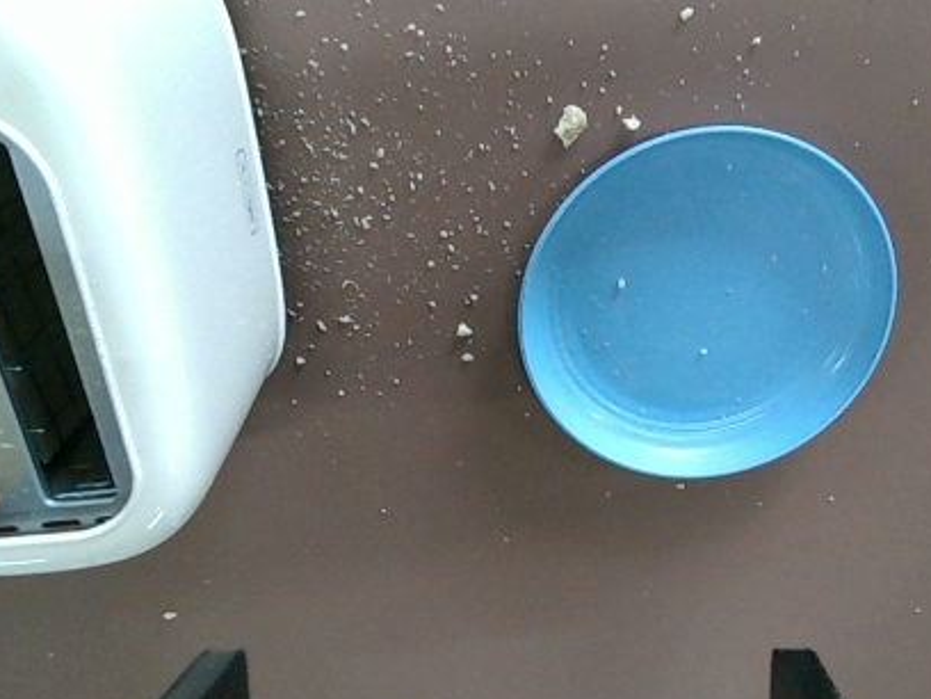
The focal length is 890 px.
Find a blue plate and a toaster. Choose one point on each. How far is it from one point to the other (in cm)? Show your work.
Blue plate: at (710, 284), depth ≈ 46.9 cm
Toaster: at (42, 108), depth ≈ 25.3 cm
Gap across the image ≈ 23.0 cm
Depth gap = 46.9 - 25.3 = 21.6 cm
Total distance = √(gap across the image² + depth gap²) = √(23.0² + 21.6²) = 31.6 cm
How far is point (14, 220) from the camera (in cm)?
31.1
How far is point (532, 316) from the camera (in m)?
0.45
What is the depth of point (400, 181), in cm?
43.4
